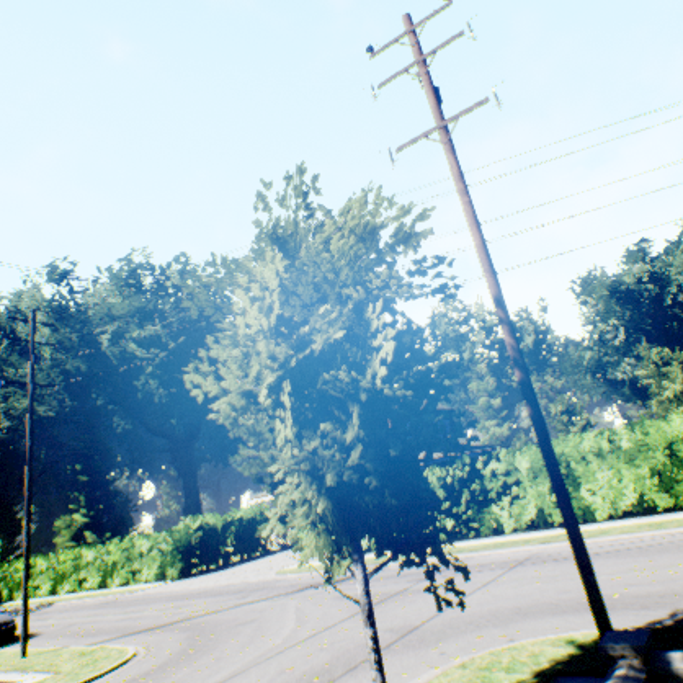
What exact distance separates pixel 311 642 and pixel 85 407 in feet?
217

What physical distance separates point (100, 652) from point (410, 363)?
1484 centimetres

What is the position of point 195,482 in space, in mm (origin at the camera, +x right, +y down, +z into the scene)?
(-19301, 18105, 71901)

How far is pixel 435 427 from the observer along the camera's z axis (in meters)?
6.59

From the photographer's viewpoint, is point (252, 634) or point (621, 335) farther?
point (621, 335)

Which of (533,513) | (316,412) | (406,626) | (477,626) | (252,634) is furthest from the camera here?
(533,513)

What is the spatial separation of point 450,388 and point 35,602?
1730 inches

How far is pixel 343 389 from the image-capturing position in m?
5.81

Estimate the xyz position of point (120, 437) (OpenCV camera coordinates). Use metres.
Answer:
(-30.58, 12.66, 74.52)

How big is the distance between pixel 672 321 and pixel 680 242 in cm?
1552

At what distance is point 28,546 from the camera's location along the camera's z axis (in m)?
18.9

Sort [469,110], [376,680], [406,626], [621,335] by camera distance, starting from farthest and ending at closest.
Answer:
[621,335] > [406,626] > [469,110] > [376,680]

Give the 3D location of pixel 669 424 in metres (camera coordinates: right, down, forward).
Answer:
(11.83, 2.85, 19.29)

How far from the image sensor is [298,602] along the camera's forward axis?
17879 mm

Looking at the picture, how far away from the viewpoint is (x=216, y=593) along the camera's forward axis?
24.0m

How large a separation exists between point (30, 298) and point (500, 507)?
198 feet

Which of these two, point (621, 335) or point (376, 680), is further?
point (621, 335)

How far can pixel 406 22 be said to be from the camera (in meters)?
10.6

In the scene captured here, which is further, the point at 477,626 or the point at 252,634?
the point at 252,634

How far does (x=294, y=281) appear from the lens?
7.26 m

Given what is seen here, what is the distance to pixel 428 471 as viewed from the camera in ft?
80.3

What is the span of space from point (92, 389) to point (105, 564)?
31711 millimetres

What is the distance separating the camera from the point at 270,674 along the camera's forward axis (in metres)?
10.9
